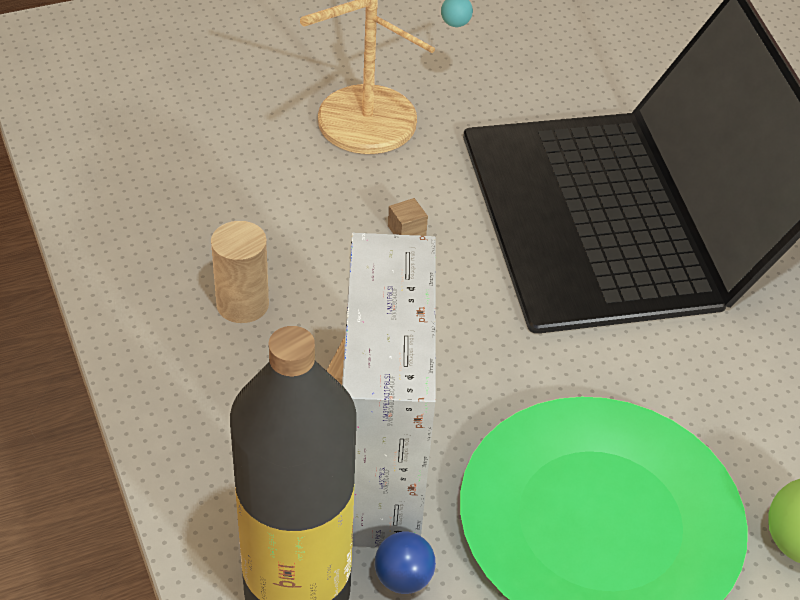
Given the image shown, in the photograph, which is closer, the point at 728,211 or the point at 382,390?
the point at 382,390

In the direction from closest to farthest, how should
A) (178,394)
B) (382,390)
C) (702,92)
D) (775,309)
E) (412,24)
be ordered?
(382,390) < (178,394) < (775,309) < (702,92) < (412,24)

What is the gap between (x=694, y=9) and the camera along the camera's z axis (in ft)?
5.460

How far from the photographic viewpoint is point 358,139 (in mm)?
1443

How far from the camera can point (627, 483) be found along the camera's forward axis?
116.1cm

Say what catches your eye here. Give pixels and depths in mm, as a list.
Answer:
- cylinder [240, 271]: 1219 mm
- bottle [294, 475]: 886 mm

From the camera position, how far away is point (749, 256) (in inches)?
50.69

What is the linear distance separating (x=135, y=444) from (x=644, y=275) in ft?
1.741

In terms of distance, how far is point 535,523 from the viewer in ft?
3.703

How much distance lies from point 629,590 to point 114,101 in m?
0.804

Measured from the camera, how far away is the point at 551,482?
1.158m

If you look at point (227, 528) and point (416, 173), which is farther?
point (416, 173)

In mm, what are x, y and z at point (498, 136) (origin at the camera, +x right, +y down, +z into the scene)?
(110, -183, 1460)

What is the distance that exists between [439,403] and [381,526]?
0.169 meters

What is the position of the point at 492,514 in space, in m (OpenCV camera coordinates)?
(0.080, 0.184, 1.124)

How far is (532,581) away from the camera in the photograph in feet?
3.550

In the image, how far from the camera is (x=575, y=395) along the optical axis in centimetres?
123.1

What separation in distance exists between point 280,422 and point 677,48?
3.067ft
